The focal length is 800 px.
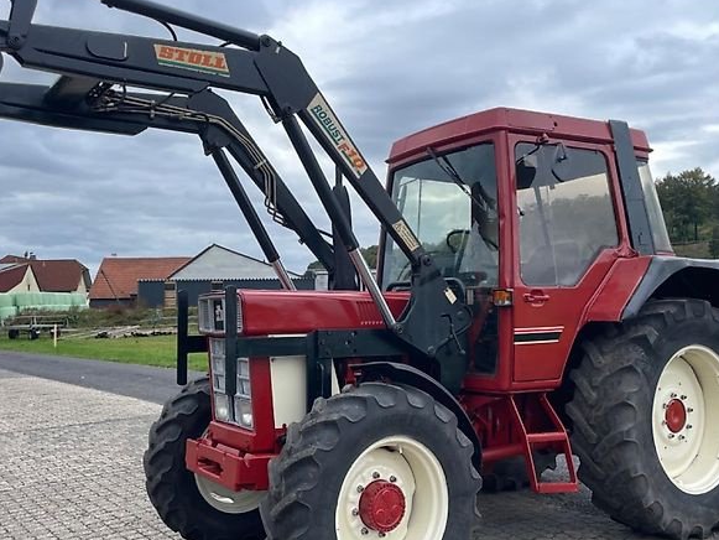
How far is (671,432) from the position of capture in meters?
5.19

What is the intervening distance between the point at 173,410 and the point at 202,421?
0.63 ft

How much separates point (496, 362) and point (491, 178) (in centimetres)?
111

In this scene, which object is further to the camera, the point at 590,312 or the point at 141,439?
the point at 141,439

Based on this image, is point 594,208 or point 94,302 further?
point 94,302

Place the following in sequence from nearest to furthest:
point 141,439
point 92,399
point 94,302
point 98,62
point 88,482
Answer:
point 98,62 < point 88,482 < point 141,439 < point 92,399 < point 94,302

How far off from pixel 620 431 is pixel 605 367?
1.29 ft

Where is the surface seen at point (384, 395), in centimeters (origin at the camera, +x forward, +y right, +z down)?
(389, 12, 61)

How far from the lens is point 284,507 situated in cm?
354

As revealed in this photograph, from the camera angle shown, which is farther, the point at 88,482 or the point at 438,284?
the point at 88,482

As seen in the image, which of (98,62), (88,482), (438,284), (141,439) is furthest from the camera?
(141,439)

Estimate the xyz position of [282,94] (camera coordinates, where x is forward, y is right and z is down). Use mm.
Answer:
(4178, -400, -912)

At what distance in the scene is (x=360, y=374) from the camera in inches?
178

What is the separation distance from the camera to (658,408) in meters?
5.11

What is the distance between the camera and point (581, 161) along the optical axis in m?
5.25

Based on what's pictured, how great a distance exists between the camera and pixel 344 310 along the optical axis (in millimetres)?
4493

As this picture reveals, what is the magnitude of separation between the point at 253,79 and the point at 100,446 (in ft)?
20.6

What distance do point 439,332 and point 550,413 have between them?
976 mm

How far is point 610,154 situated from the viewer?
5.39 meters

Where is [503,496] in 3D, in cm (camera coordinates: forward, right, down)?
(599, 107, 169)

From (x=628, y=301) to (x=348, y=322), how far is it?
1700mm

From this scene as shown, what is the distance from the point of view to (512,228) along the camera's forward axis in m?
4.76

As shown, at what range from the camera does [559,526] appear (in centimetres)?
521
